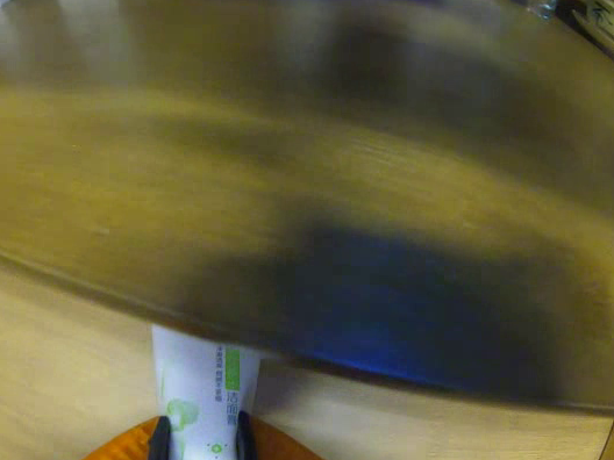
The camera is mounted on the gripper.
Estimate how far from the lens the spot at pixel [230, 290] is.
6.3 cm.

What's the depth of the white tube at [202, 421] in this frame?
11.4 cm.

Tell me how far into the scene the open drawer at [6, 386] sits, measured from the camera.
That's 13.4 cm.

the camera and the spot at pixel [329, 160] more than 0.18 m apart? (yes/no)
No.

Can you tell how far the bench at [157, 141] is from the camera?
The bench at [157, 141] sits about 7.8 cm away.

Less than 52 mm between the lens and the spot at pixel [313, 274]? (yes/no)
No.

